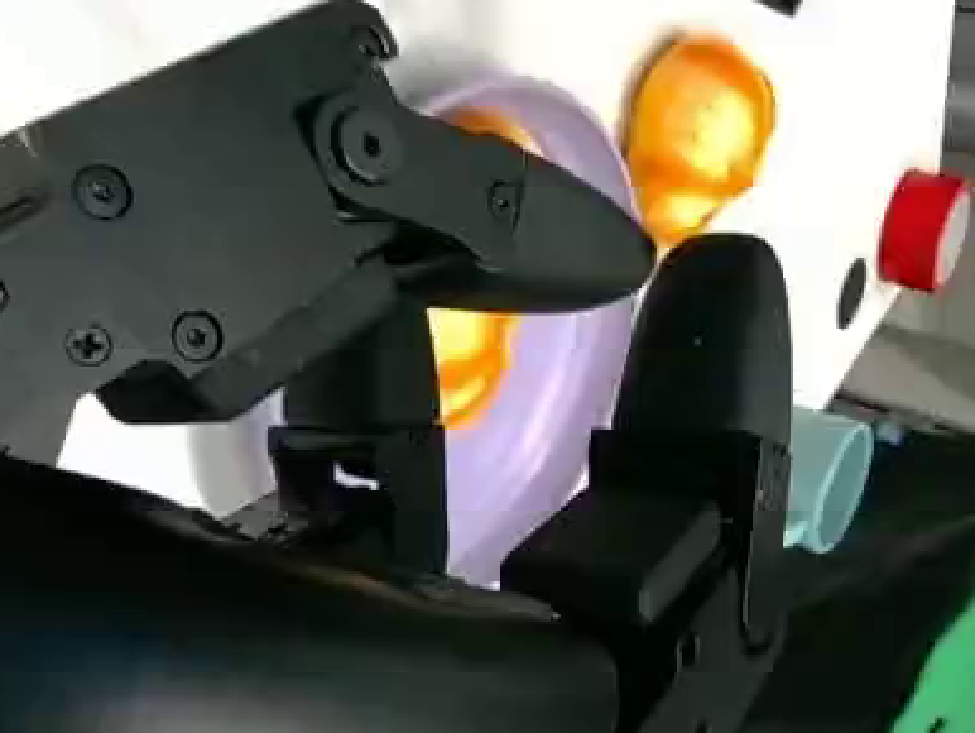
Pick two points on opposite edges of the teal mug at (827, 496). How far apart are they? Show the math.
Real size ~ 8.0 cm
Opposite edges: (824, 553), (833, 414)
Apparent size = sqrt((833 - 824)**2 + (553 - 414)**2) = 139 px
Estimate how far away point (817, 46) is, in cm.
56.7
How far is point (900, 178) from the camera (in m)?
0.775
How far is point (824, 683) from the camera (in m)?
0.988
